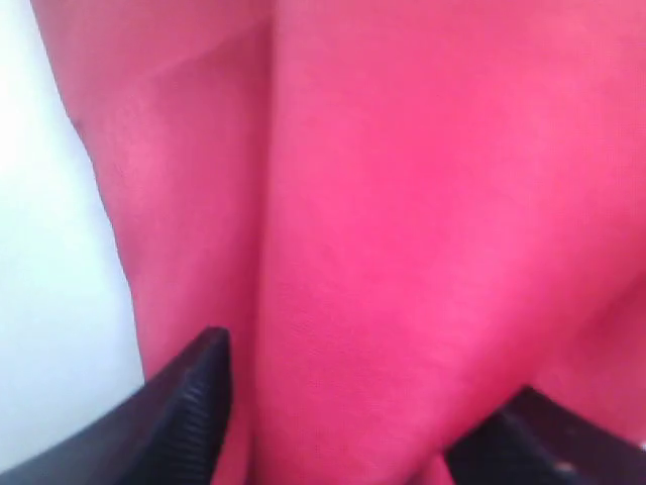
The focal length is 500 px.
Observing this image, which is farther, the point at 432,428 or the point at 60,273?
the point at 60,273

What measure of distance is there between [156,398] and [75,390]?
130 mm

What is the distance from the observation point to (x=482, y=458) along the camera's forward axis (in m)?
0.073

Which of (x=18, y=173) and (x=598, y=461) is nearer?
(x=598, y=461)

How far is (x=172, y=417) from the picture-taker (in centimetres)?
7.8

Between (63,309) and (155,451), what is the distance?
14.5 centimetres

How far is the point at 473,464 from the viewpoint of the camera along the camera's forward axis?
76 millimetres

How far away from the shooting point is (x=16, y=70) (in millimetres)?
200

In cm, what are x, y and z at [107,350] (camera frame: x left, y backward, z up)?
(7.8, -18.3, -4.6)

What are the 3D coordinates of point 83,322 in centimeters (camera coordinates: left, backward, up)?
(8.9, -18.8, -3.7)

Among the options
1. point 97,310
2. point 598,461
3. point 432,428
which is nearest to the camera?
point 598,461

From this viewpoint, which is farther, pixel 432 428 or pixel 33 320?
pixel 33 320

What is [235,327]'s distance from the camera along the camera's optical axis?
13.8 centimetres

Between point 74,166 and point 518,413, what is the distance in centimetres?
17.2

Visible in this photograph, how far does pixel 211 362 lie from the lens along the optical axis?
0.097 metres

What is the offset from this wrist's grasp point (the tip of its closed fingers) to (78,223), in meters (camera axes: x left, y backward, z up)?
(0.092, -0.067, 0.033)

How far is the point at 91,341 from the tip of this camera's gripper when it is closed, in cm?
11.0

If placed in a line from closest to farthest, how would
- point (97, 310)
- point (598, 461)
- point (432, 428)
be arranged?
1. point (598, 461)
2. point (432, 428)
3. point (97, 310)

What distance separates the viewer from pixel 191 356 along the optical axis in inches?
3.96

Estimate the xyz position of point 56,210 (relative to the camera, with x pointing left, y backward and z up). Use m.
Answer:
(0.102, -0.193, 0.005)

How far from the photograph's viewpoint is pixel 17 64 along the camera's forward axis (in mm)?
200

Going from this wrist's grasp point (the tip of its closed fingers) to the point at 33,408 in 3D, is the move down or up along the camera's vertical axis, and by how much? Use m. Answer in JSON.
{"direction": "down", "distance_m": 0.041}

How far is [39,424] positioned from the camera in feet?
0.661

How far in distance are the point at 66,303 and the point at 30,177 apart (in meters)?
0.052

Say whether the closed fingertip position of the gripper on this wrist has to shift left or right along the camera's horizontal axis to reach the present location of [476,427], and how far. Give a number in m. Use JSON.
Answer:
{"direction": "right", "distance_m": 0.022}
